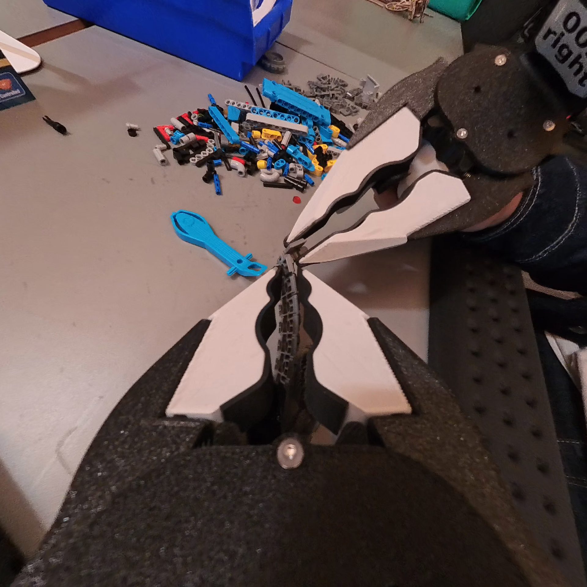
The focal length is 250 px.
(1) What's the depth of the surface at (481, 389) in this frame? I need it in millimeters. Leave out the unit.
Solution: 184
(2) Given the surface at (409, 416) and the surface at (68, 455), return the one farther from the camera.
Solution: surface at (68, 455)
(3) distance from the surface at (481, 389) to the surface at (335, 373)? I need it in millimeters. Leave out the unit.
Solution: 175
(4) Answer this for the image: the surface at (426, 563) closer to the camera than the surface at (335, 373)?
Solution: yes
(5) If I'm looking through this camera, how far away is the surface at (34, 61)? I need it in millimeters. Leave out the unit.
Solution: 261
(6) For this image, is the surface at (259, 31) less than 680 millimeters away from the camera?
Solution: yes
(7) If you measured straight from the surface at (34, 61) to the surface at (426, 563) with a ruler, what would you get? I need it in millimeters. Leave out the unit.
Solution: 469
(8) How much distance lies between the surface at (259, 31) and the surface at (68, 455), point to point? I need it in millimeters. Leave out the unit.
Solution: 463
